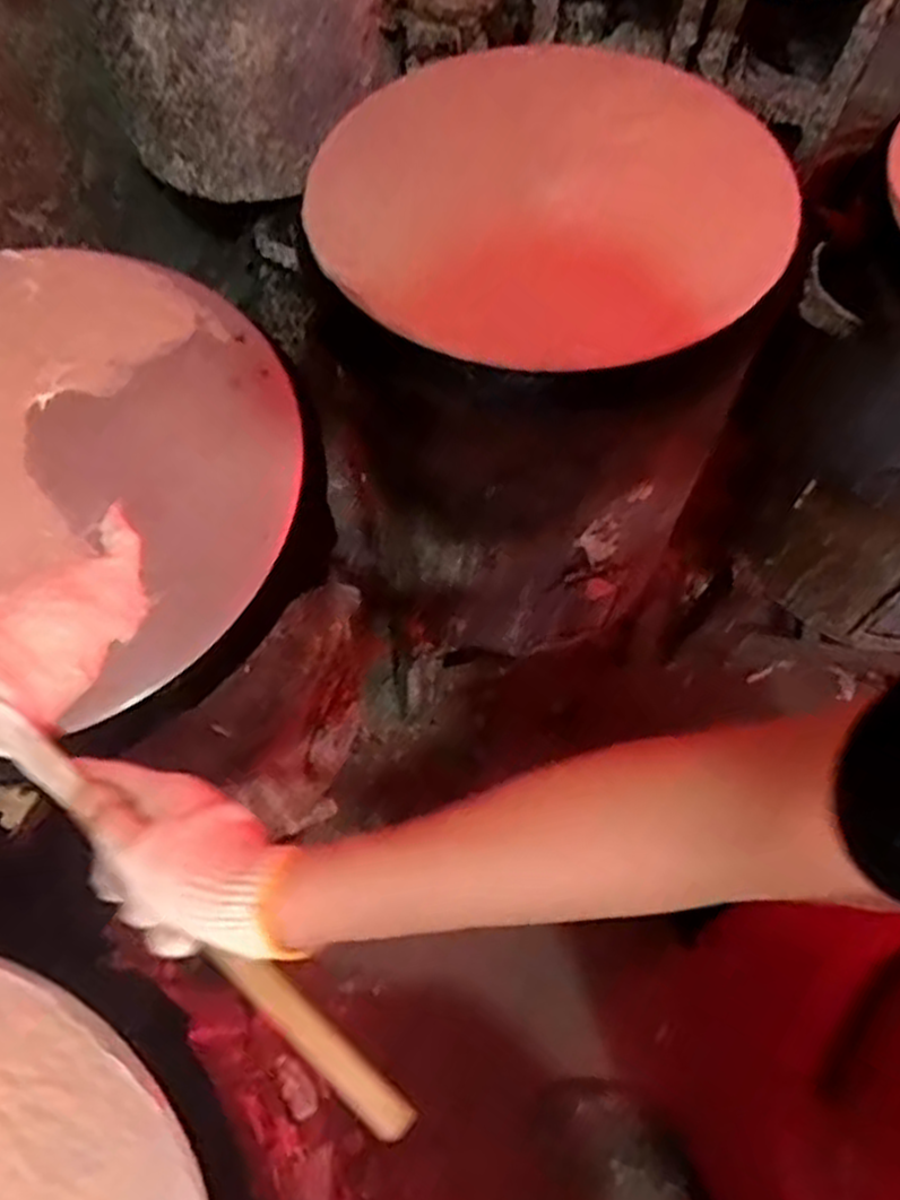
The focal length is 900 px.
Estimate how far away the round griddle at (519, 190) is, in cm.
70.4
